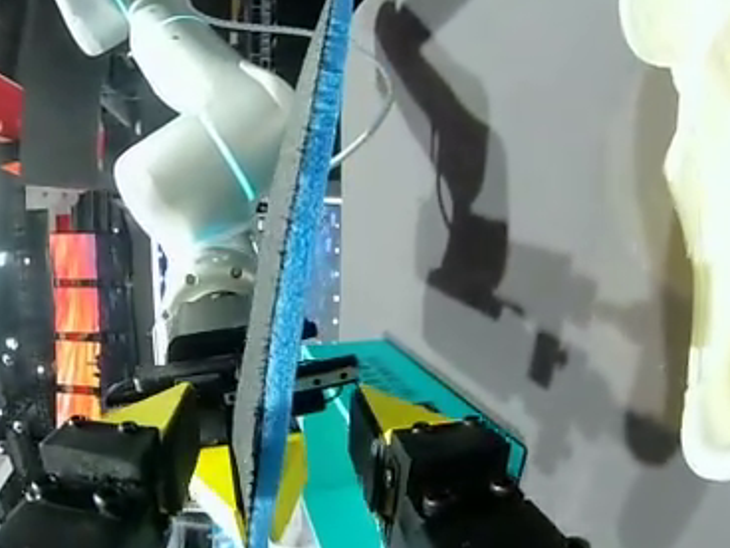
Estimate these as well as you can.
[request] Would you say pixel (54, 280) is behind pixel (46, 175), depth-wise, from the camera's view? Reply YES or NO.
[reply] YES
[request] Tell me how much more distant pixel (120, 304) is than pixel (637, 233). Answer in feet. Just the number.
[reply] 15.8
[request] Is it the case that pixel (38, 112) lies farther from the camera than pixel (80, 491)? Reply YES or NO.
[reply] YES
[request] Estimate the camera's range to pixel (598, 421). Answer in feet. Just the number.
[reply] 0.9
